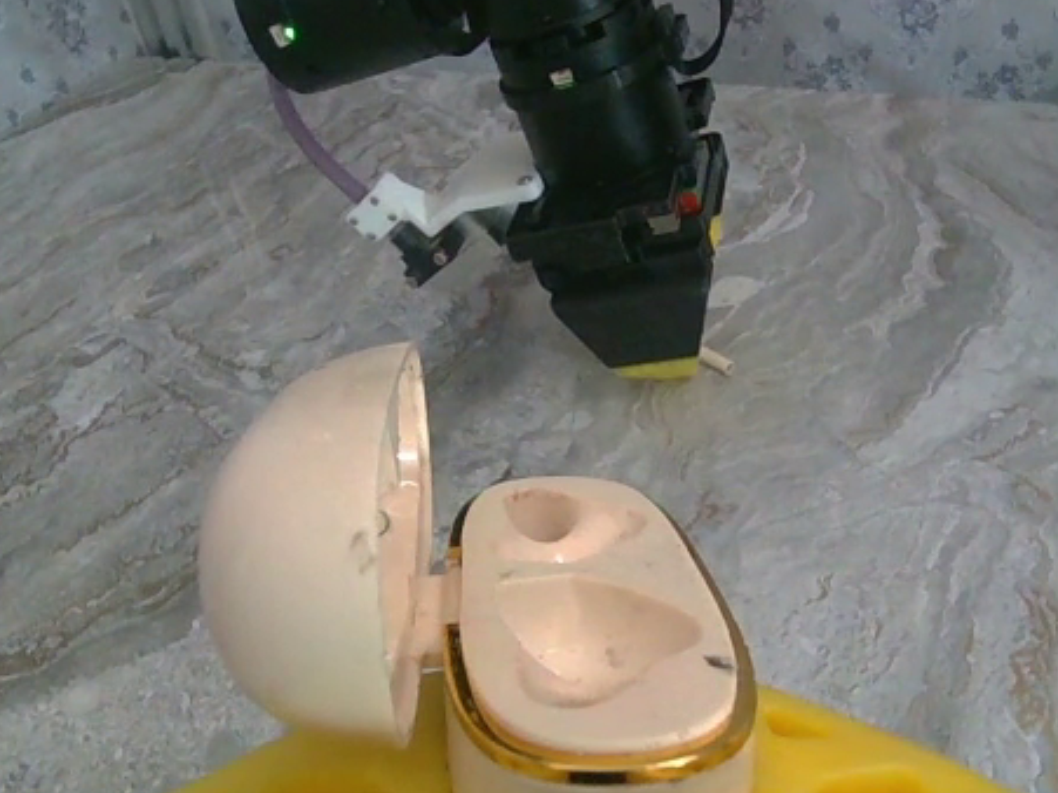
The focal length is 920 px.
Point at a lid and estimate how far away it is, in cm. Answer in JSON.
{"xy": [317, 510], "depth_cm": 6.1}
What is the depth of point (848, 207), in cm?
47.8
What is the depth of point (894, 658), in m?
0.284
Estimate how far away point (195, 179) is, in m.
0.545
